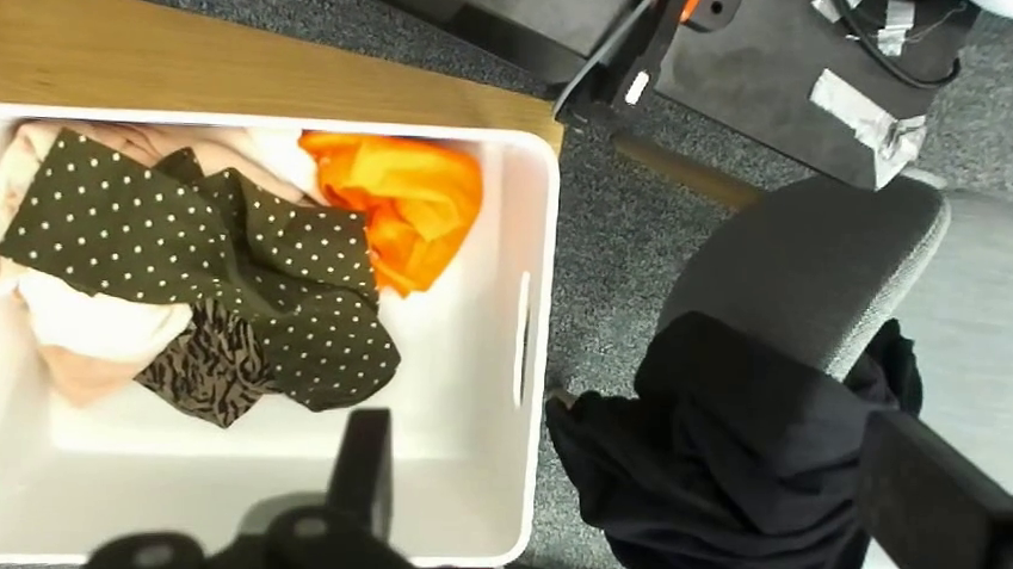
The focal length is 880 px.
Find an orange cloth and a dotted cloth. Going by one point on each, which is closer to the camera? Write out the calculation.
Orange cloth: pixel (407, 203), depth ≈ 63.2 cm
Dotted cloth: pixel (150, 230), depth ≈ 56.3 cm
Compare the depths: 56.3 < 63.2
Answer: dotted cloth
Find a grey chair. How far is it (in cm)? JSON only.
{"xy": [796, 257], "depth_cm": 75.8}
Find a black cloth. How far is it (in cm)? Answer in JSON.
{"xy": [723, 470], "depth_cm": 60.9}
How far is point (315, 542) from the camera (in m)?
0.110
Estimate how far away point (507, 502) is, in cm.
62.2
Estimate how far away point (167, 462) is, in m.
0.710
